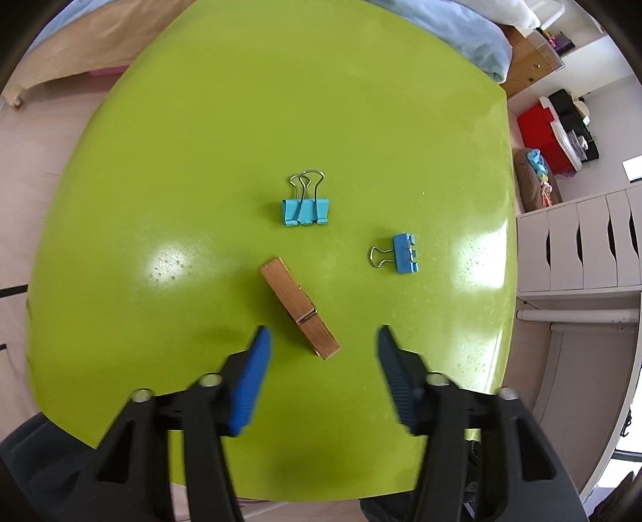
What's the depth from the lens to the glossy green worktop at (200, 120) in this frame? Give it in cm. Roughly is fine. approximately 12 cm
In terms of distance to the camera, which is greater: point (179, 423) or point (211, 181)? point (211, 181)
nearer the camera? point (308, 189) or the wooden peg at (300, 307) the wooden peg at (300, 307)
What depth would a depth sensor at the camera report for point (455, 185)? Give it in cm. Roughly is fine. approximately 18 cm
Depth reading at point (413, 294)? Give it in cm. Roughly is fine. approximately 16 cm
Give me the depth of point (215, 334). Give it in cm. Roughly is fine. approximately 12 cm
